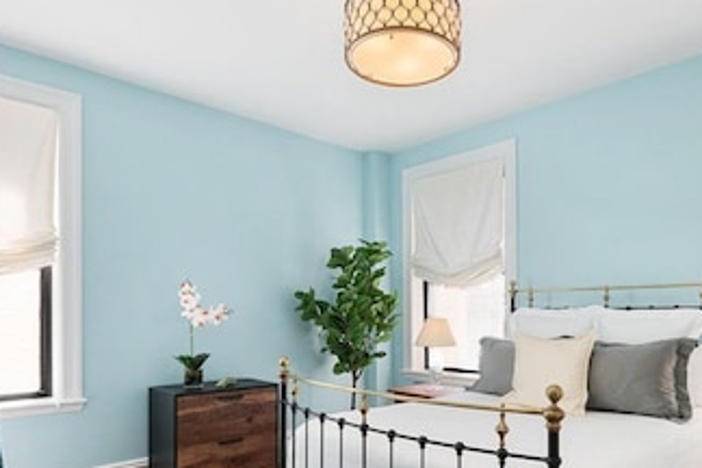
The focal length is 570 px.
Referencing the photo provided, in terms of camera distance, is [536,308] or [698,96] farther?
[536,308]

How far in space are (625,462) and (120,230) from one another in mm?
3490

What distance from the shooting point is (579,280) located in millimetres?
3954

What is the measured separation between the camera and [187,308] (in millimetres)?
4144

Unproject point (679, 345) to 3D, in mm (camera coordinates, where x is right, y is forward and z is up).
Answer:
(1722, 2776, -582)

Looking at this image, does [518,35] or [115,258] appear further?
[115,258]

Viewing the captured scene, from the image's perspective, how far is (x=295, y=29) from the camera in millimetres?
3436

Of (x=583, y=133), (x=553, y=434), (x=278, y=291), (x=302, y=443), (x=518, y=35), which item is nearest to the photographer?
(x=553, y=434)

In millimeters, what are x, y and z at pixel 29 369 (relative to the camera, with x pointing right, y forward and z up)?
(-2005, 3816, -885)

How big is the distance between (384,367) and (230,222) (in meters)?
2.02

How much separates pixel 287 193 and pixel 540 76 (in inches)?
89.8

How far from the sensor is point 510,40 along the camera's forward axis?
3441mm

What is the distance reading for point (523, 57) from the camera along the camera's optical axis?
364 cm

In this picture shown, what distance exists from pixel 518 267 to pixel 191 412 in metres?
2.59

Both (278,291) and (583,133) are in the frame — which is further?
(278,291)

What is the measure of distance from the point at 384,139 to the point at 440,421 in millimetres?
3213

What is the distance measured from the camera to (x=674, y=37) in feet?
10.8

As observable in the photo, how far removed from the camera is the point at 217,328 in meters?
4.54

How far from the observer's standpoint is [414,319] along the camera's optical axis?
5.33m

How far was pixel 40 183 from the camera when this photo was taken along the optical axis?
391cm

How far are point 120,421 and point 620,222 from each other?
144 inches

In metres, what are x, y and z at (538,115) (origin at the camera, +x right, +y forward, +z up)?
(1.45, 4.40, 0.88)

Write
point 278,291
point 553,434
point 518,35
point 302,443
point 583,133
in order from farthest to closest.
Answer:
1. point 278,291
2. point 583,133
3. point 518,35
4. point 302,443
5. point 553,434
